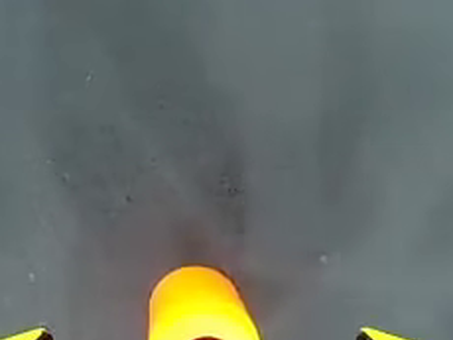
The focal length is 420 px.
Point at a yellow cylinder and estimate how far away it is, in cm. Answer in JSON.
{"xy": [201, 333], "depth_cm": 9.3}
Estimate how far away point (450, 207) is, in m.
0.16
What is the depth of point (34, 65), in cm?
14.3
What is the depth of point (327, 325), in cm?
15.0
